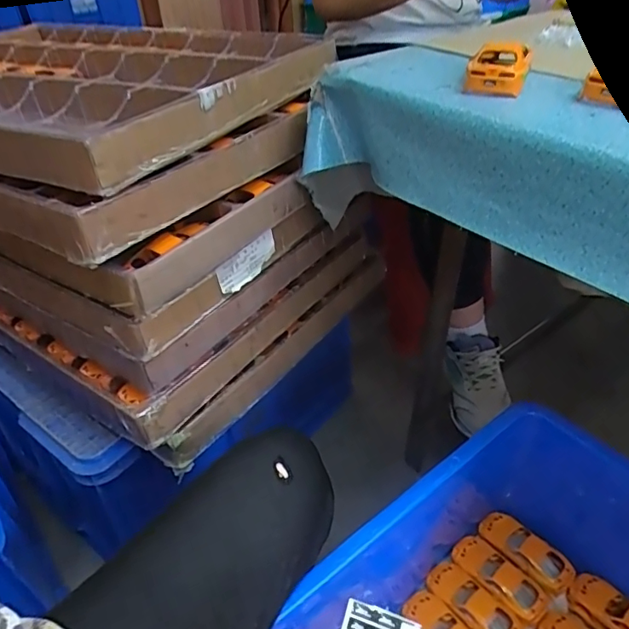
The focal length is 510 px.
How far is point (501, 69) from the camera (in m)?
0.47
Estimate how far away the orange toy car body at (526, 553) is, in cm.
71.1
